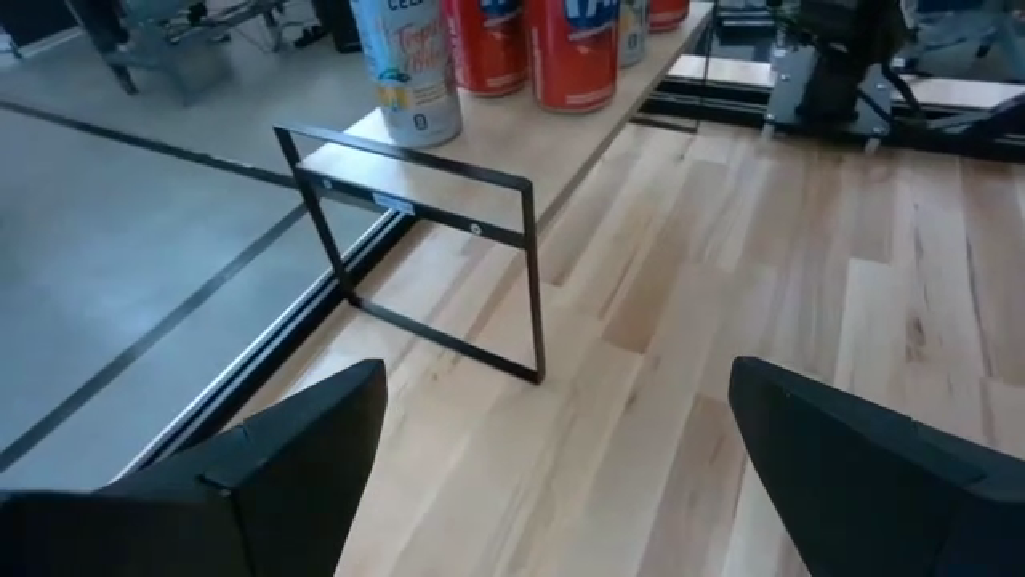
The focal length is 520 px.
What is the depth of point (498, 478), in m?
0.353
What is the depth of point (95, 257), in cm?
202.9
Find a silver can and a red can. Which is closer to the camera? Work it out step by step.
Silver can: pixel (631, 31), depth ≈ 41.8 cm
Red can: pixel (570, 24), depth ≈ 34.0 cm
Comparison: 34.0 < 41.8
Closer: red can
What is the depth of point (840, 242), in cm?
47.7
